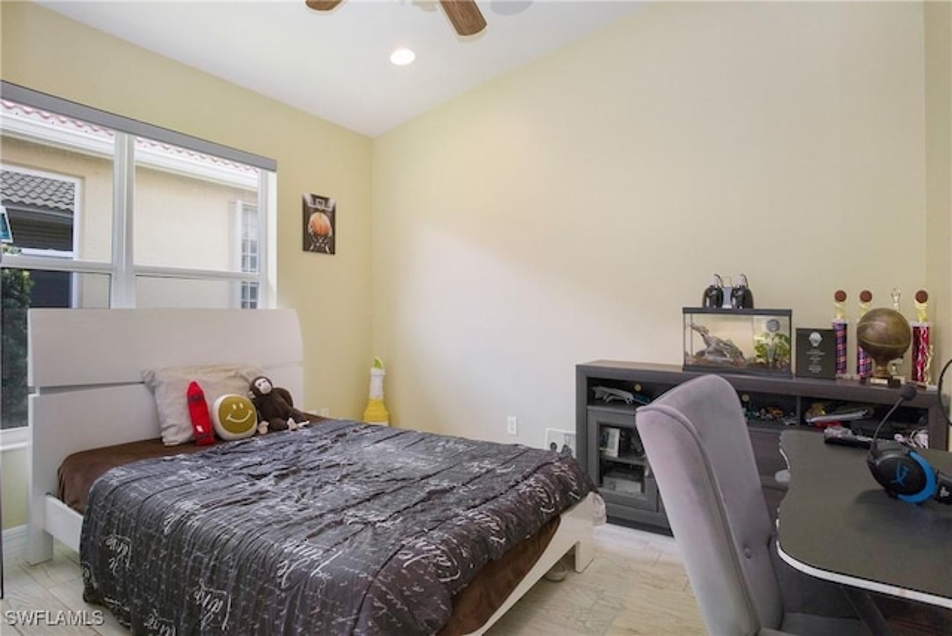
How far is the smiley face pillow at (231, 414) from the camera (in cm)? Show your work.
Endpoints: (234, 393), (234, 440)
Actual size ≈ 25.3 cm
Size in the image = 440 - 393 = 47 px
Focal length ≈ 500 px
Distance = focal length * actual size / size in the image = 500 * 25.3 / 47 = 269.1 cm
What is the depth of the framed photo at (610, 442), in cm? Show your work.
Endpoints: (611, 427), (609, 457)
Actual size ≈ 18.0 cm
Size in the image = sqrt((611 - 609)^2 + (457 - 427)^2) = 30 px
Distance = focal length * actual size / size in the image = 500 * 18.0 / 30 = 300.0 cm
